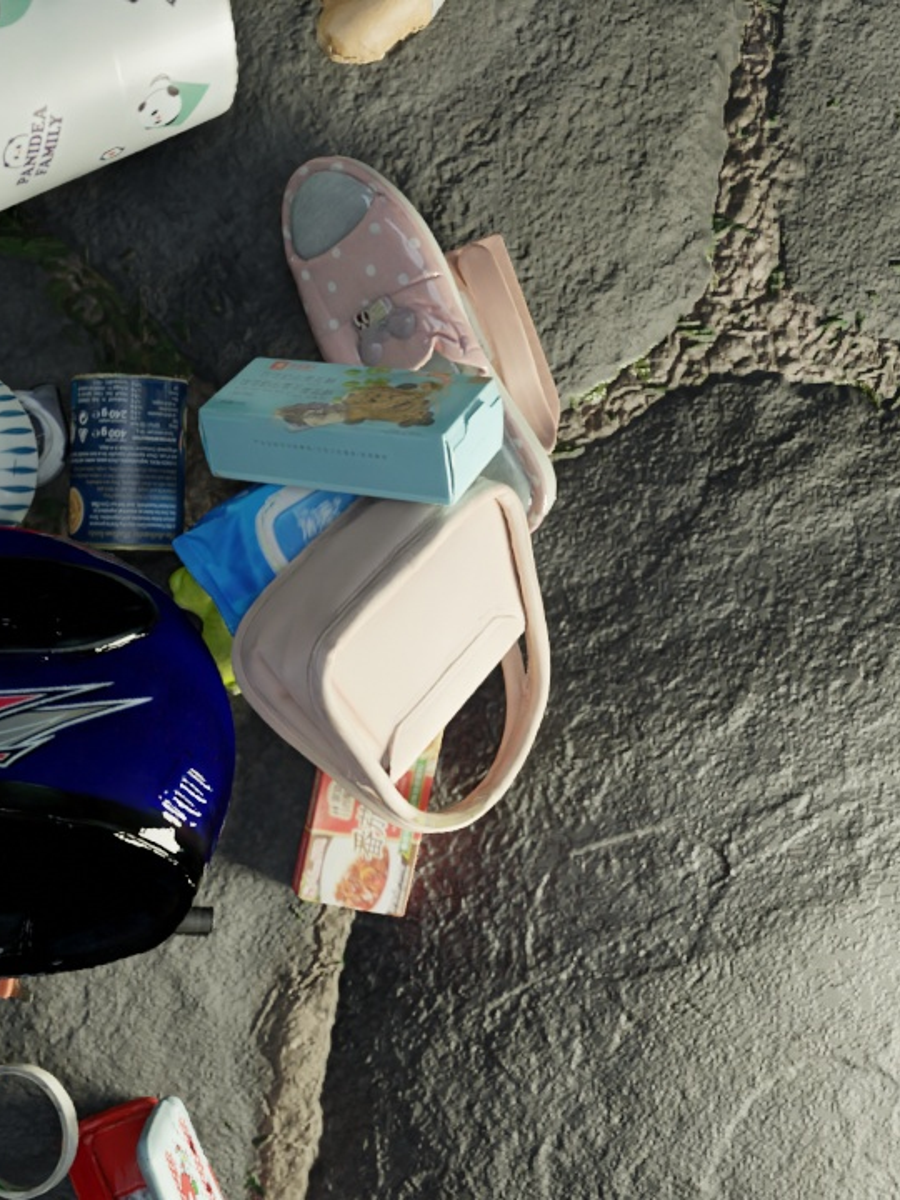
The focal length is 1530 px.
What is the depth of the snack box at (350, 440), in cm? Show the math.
Opposite edges: (199, 425), (503, 438)
Actual span parallel to the image plane ≈ 18.6 cm
Span in the image = √((503 − 199)² + (438 − 425)²) = 304 px
Distance = focal length × actual span ÷ span in the image = 1530 × 18.6 ÷ 304 = 93.6 cm
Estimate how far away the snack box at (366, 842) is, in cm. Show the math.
Opposite edges: (435, 739), (400, 917)
Actual span parallel to the image plane ≈ 12.2 cm
Span in the image = √((435 − 400)² + (917 − 739)²) = 181 px
Distance = focal length × actual span ÷ span in the image = 1530 × 12.2 ÷ 181 = 103.1 cm
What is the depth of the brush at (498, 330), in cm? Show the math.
Opposite edges: (466, 244), (553, 450)
Actual span parallel to the image plane ≈ 14.5 cm
Span in the image = √((553 − 466)² + (450 − 244)²) = 224 px
Distance = focal length × actual span ÷ span in the image = 1530 × 14.5 ÷ 224 = 99.0 cm
